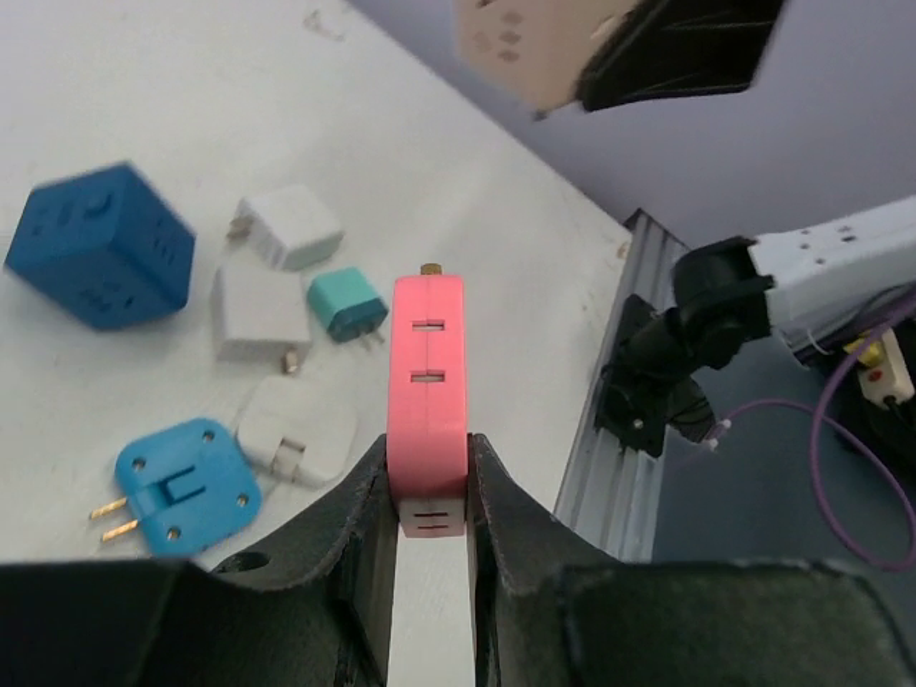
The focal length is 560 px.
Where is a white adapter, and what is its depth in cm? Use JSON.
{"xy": [294, 432], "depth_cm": 32.6}
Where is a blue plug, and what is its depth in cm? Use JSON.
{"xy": [186, 478], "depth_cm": 28.2}
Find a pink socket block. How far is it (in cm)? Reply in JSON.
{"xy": [427, 382], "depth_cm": 11.8}
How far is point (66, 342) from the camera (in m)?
0.302
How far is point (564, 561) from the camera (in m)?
0.070
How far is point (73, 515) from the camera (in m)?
0.263
